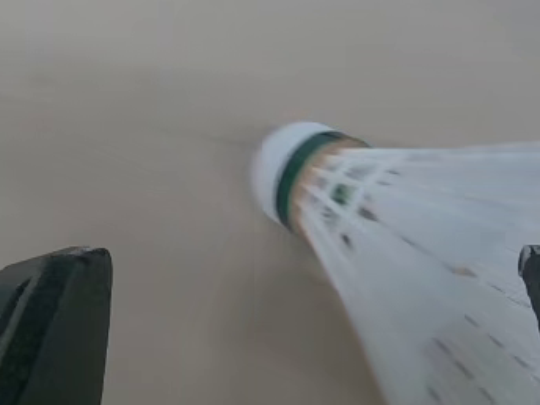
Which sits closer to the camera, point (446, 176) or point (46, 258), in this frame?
point (46, 258)
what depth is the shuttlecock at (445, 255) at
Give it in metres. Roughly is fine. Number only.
0.12
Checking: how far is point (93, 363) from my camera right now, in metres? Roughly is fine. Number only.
0.08
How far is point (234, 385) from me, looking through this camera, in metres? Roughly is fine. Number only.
0.12
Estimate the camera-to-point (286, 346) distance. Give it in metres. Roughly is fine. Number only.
0.12
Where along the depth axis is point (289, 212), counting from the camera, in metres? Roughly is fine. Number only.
0.14
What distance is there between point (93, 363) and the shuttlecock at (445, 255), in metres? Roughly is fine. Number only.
0.07
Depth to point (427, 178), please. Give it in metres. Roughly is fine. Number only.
0.12
